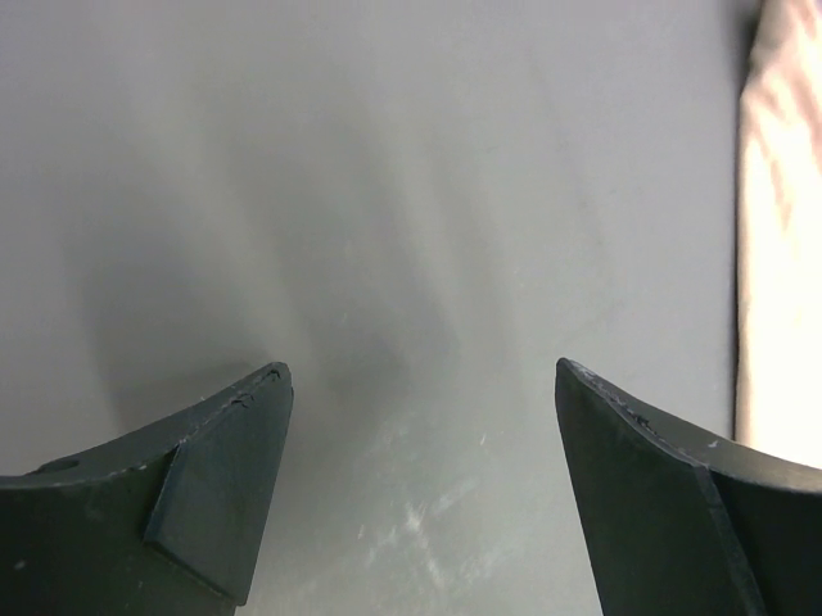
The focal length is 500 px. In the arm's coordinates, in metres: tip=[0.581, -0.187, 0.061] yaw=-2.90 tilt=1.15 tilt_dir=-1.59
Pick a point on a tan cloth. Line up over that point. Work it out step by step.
Tan cloth: pixel (780, 128)
Going straight down, the gripper lands at: (376, 380)
Error right in the picture ≈ 0.270 m
Error up in the picture ≈ 0.166 m
Picture right, in the arm's axes = (cos(yaw), sin(yaw)) = (cos(-2.90), sin(-2.90)) = (-0.971, -0.239)
Picture up, in the arm's axes = (-sin(yaw), cos(yaw)) = (0.239, -0.971)
Move = error right · picture right + error up · picture up = 0.270 · (-0.971, -0.239) + 0.166 · (0.239, -0.971) = (-0.222, -0.226) m
Target = tip + move = (0.581, -0.187) + (-0.222, -0.226) = (0.359, -0.413) m
Distance to move = √((-0.222)² + (-0.226)²) = 0.317 m
Lined up before the move (within 0.02 m)? 0.317 ≥ 0.02, so no
